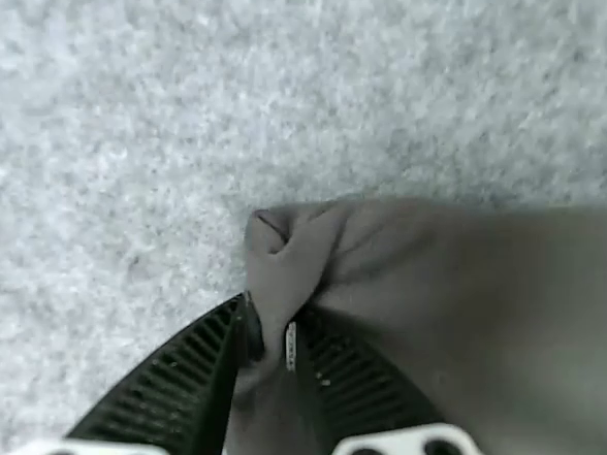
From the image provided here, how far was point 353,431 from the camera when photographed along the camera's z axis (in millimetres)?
80

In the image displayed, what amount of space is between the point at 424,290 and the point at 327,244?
3.1cm

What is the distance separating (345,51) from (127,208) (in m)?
0.062

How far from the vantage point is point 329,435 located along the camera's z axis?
80mm

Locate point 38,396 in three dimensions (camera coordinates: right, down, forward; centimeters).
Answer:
(-7.4, 4.8, 12.9)

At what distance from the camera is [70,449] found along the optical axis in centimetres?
7.0

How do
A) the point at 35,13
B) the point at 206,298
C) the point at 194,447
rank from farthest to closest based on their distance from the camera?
the point at 206,298
the point at 35,13
the point at 194,447

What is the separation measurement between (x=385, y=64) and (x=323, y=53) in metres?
0.013

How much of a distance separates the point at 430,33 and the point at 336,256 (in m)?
0.054

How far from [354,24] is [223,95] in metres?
0.031

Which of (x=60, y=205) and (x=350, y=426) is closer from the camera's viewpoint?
(x=350, y=426)

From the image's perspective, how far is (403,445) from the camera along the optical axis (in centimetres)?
7.6

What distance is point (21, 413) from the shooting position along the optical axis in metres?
0.131

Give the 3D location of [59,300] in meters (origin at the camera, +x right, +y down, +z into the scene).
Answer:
(-0.064, 0.019, 0.121)

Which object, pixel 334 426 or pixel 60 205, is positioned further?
pixel 60 205

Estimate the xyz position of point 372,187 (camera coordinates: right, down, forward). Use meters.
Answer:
(0.016, -0.010, 0.112)

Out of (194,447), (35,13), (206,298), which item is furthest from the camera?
(206,298)

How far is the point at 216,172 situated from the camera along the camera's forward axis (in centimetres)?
10.9

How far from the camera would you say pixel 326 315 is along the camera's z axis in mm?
123

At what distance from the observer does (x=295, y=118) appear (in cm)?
10.3

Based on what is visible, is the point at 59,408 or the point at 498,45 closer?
the point at 498,45

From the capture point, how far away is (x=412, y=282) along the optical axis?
124 millimetres
